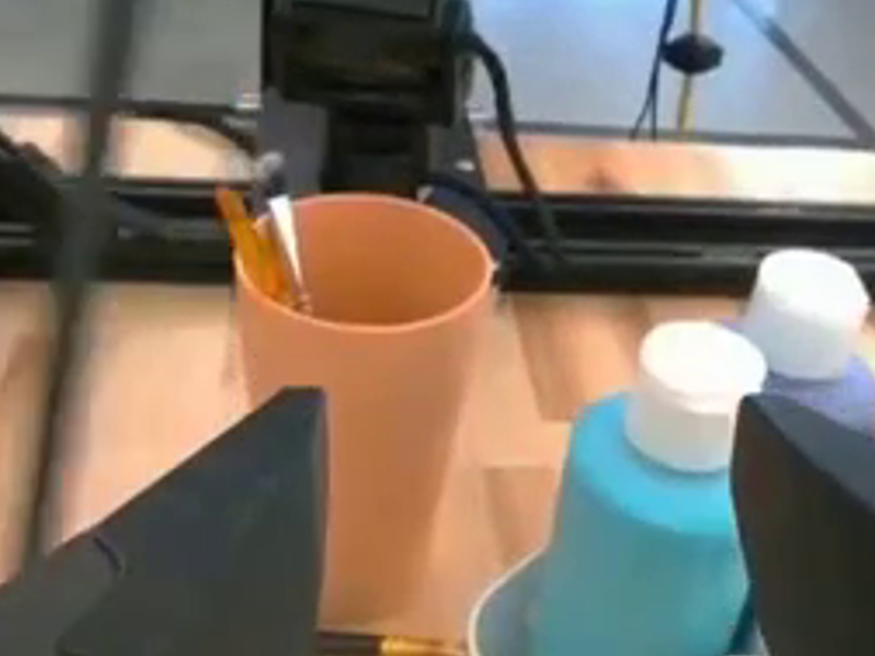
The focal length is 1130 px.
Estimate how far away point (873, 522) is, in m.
0.078
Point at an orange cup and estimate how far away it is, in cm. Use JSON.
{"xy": [366, 380], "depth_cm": 31.7}
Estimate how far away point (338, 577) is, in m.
0.371
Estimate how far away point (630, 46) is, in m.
3.368
